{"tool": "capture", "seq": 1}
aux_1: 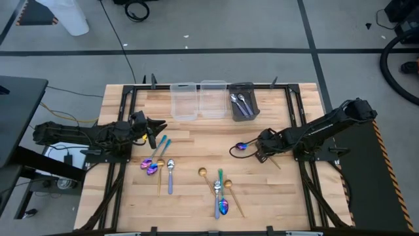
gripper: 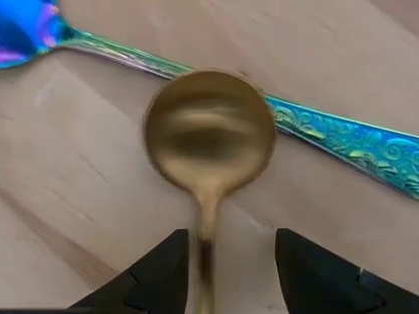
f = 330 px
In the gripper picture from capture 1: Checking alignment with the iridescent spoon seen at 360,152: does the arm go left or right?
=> The iridescent spoon seen at 360,152? right.
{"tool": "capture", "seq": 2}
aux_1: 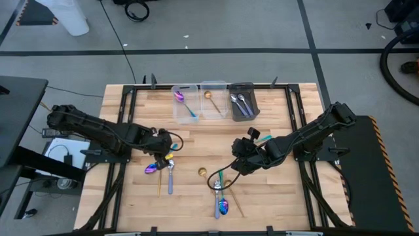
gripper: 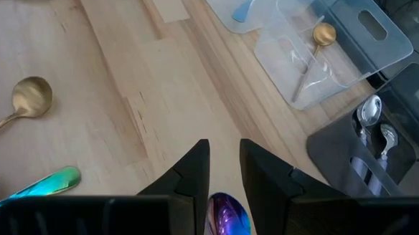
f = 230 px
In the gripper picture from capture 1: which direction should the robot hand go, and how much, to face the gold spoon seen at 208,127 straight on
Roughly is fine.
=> Correction is 1 cm to the left and 4 cm up.
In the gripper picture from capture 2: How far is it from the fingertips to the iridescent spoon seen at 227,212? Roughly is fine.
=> approx 13 cm
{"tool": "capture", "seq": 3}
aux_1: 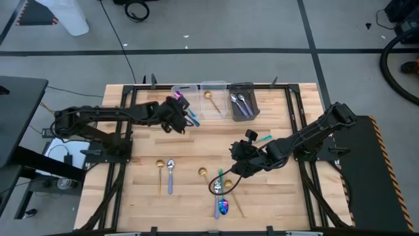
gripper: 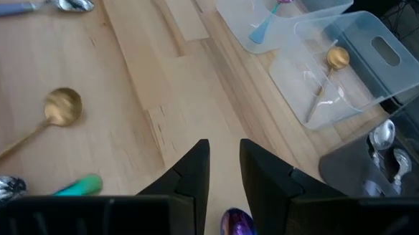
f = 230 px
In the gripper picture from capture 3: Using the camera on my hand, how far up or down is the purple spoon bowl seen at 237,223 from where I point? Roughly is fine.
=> 12 cm down in the tool frame.
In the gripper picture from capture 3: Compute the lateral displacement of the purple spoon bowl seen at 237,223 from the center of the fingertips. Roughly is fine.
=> Roughly 2 cm to the right for the purple spoon bowl seen at 237,223.
